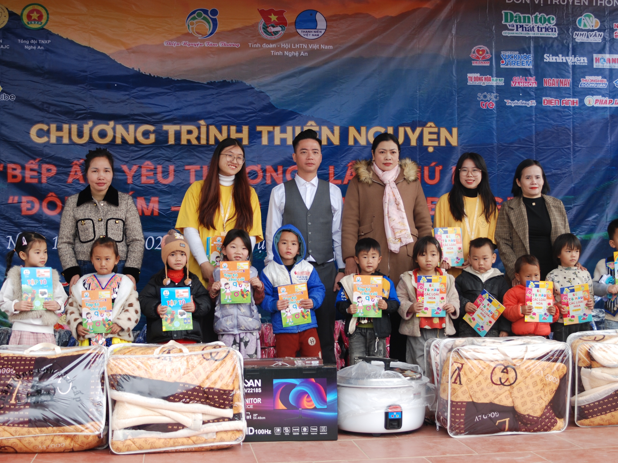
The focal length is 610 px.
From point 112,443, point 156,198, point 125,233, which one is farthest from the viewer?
point 156,198

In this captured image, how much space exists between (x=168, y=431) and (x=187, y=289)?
1007mm

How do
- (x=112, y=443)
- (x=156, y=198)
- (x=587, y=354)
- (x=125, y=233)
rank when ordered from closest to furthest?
(x=112, y=443) → (x=587, y=354) → (x=125, y=233) → (x=156, y=198)

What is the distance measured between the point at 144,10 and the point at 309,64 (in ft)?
5.18

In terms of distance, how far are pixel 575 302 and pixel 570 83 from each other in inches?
109

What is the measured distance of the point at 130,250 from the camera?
168 inches

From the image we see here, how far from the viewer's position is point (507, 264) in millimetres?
4464

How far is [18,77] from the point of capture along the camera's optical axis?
17.8 feet

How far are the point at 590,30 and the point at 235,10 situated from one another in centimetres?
345

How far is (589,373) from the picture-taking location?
11.7 ft

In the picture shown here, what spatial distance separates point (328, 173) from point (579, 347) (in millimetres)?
2859

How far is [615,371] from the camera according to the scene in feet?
11.5

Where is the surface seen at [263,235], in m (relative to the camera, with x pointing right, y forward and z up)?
(-0.44, 5.88, -0.03)

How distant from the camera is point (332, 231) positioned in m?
4.55

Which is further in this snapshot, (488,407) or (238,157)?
(238,157)

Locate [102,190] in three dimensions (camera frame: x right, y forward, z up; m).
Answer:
(-1.44, 4.29, 0.29)

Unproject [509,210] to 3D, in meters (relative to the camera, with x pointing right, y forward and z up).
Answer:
(1.49, 4.54, 0.15)

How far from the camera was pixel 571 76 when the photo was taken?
595 cm

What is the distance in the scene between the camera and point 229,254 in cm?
408

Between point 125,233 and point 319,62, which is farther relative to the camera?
point 319,62

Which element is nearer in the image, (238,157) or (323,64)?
(238,157)

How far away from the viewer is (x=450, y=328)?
4113 millimetres

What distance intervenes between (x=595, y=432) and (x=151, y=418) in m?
2.42
